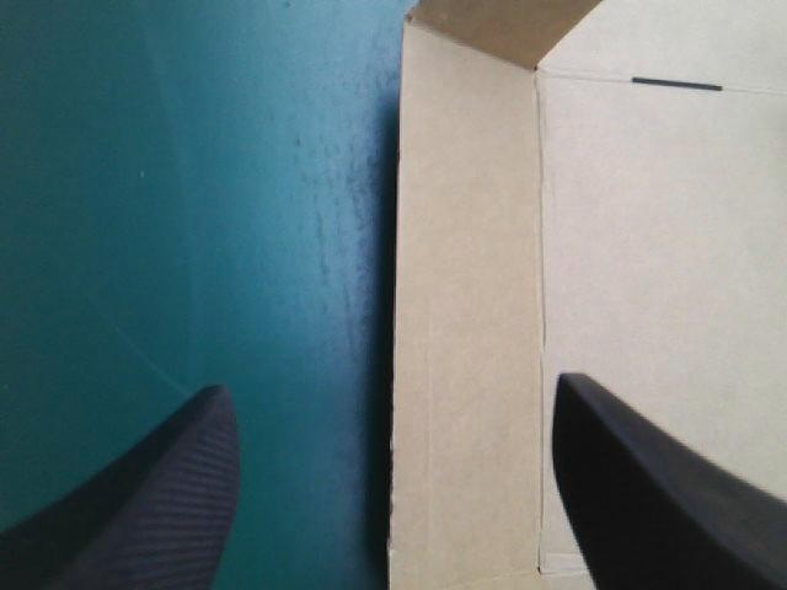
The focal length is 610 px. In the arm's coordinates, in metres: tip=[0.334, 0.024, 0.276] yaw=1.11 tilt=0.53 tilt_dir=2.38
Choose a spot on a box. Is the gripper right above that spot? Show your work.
Box: at (594, 171)
Going straight down, the gripper lands at: (327, 378)
Error right in the picture ~ 0.158 m
Error up in the picture ~ 0.115 m
Picture right, in the arm's axes = (cos(yaw), sin(yaw)) = (cos(1.11), sin(1.11)) = (0.445, 0.896)
Picture up, in the arm's axes = (-sin(yaw), cos(yaw)) = (-0.896, 0.445)
Move = error right * picture right + error up * picture up = 0.158 * (0.445, 0.896) + 0.115 * (-0.896, 0.445) = (-0.033, 0.193) m
Goal = tip + move = (0.334, 0.024) + (-0.033, 0.193) = (0.301, 0.217) m
Length of the move = sqrt((-0.033)**2 + 0.193**2) = 0.196 m
Lined up (within 0.02 m)? 0.196 >= 0.02, so no
